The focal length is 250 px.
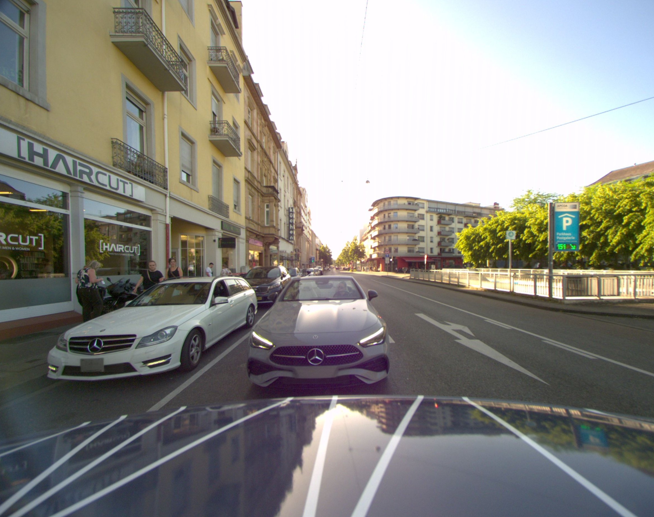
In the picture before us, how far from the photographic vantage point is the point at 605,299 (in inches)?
360

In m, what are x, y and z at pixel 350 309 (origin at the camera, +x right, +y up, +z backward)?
(0.40, -0.85, -4.12)

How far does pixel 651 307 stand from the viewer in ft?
28.4

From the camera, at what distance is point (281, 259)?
32306 mm

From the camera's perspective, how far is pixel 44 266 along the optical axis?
402 inches

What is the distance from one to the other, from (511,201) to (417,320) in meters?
48.4

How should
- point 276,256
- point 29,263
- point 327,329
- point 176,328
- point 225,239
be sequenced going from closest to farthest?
1. point 327,329
2. point 176,328
3. point 29,263
4. point 225,239
5. point 276,256

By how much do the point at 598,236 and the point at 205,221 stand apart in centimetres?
2702

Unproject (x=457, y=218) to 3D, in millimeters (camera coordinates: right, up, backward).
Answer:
(35328, 10799, -67792)

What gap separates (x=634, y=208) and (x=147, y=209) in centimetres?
2764

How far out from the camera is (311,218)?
76.8 meters

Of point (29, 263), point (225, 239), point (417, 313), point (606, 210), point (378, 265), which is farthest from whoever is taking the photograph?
point (378, 265)

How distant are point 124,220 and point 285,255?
2376cm

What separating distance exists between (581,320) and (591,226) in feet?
58.2

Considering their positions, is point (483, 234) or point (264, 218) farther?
point (483, 234)

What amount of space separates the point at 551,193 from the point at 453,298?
42.6 metres

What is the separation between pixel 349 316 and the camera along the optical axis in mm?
3692

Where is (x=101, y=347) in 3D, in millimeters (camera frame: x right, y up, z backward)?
(-2886, -1142, -3306)

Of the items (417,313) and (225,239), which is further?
(225,239)

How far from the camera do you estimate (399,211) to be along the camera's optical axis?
60.9 meters

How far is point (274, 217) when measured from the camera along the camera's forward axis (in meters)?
25.6

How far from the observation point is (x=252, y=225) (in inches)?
828

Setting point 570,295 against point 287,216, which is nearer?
point 570,295
